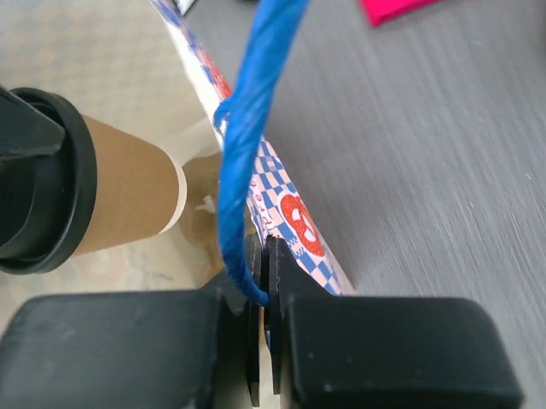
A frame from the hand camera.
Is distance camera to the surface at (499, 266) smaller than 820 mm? yes
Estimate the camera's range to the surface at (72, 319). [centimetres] roughly 3.3 cm
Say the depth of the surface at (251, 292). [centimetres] roughly 7.9 cm
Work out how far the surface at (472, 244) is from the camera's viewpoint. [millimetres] roughly 368 mm
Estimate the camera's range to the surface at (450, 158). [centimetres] roughly 36.6 cm
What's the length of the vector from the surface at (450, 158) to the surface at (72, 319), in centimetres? roughly 40.2 cm
